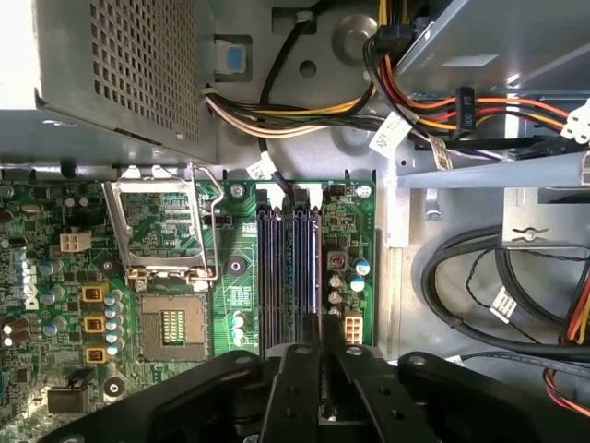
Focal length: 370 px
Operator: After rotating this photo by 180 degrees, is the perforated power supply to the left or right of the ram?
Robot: Right
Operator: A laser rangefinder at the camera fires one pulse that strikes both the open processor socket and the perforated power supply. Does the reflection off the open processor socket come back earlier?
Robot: No
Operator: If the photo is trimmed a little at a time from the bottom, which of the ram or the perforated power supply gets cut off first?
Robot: The ram
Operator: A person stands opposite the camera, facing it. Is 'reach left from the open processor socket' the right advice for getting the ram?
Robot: Yes
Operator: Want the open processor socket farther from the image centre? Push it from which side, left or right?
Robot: Right
